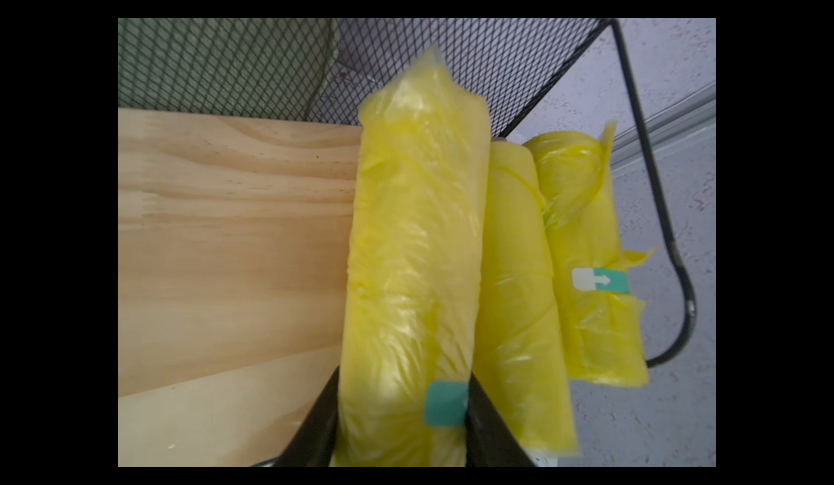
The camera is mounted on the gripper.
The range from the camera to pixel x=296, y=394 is 110 mm.
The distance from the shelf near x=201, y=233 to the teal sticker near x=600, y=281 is 191 mm.
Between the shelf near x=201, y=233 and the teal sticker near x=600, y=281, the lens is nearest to the shelf.
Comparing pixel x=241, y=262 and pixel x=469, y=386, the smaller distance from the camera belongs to pixel x=469, y=386.
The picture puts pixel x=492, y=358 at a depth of 109 mm.
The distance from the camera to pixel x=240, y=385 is 102 mm.
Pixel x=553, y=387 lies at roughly 106 mm from the camera.
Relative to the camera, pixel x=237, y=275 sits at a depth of 110 mm.
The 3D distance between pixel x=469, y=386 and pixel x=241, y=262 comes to 109 mm.
